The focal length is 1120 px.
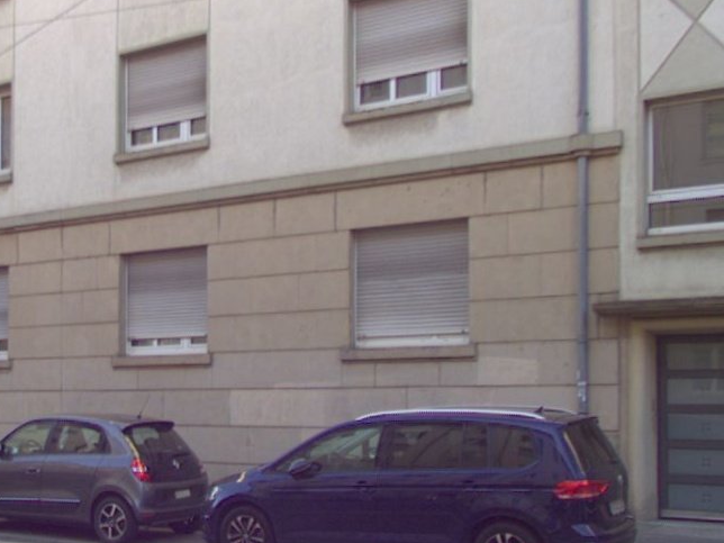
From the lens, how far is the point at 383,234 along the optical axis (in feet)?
52.9

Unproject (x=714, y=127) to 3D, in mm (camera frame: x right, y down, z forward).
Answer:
(4697, -1874, 17170)

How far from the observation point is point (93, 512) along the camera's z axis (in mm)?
12997

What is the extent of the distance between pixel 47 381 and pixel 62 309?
1236mm

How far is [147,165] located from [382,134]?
402 cm

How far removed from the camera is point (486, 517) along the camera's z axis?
424 inches

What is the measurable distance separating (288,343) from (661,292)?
16.4 ft

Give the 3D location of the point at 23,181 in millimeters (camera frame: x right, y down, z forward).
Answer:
(-5866, -1568, 19039)

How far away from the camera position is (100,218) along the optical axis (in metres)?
18.1

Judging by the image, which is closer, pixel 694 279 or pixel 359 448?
pixel 359 448

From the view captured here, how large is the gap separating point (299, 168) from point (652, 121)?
467cm

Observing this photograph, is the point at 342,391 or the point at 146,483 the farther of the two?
the point at 342,391

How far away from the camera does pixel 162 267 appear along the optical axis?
1775cm

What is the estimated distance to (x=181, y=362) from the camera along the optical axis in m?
17.1

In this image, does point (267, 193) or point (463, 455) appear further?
point (267, 193)

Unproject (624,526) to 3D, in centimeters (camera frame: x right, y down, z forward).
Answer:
(238, 232, 1102)

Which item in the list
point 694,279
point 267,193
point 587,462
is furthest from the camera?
point 267,193

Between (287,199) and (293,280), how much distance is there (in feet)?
3.77

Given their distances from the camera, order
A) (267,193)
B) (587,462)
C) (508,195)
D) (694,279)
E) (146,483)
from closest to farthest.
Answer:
(587,462), (146,483), (694,279), (508,195), (267,193)

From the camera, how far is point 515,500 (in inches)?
419

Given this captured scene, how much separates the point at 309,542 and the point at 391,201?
18.9ft

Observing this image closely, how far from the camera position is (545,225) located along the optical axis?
14968mm

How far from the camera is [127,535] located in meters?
12.7
